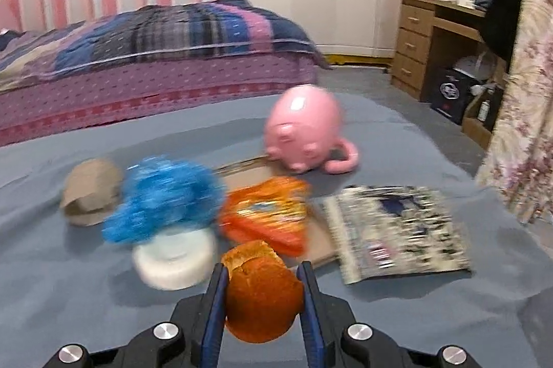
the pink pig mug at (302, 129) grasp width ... 7.7 cm
